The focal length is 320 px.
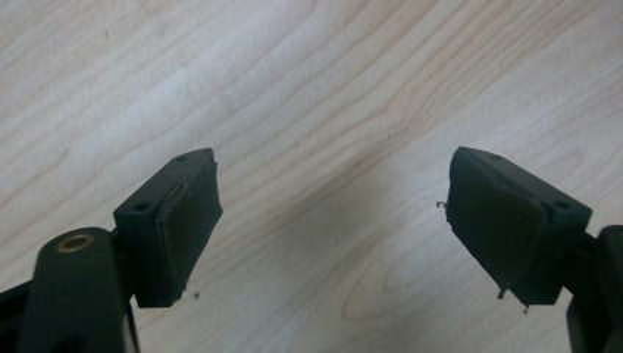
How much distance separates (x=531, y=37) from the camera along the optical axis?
14.0cm

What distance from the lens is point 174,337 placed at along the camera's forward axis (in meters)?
0.139

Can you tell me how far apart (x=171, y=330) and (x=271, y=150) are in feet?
0.295

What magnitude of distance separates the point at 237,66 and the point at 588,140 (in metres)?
0.158

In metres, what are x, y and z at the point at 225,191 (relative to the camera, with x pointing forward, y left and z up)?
(0.140, 0.038, -0.007)

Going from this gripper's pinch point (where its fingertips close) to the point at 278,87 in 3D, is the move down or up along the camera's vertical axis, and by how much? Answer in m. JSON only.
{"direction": "up", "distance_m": 0.034}

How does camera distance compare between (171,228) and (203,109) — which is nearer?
(171,228)

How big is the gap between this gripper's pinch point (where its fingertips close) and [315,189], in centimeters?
3.3

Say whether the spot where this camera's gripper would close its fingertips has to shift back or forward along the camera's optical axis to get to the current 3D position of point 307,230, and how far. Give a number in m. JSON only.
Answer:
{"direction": "forward", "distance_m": 0.031}

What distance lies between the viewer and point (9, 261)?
0.140 metres

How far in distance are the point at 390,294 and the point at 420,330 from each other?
2.1 centimetres

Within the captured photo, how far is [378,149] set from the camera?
140mm

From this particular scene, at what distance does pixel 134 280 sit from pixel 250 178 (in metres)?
0.072

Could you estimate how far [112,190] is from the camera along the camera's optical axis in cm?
14.0

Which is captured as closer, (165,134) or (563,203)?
(563,203)

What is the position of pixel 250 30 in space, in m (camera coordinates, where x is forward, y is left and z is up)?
(0.140, 0.027, 0.065)

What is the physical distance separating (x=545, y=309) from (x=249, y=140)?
150mm

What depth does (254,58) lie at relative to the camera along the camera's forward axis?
0.460ft

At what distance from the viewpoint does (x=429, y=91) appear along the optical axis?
140mm

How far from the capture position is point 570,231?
0.067 m

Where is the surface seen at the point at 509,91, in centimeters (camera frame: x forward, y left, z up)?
(14.0, -8.7, 3.8)

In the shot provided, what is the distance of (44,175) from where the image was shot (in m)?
0.140

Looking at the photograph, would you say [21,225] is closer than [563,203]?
No

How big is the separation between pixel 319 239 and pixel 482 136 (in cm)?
8.5

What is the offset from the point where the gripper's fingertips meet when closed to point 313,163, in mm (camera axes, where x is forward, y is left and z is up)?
(32, 4, 1)
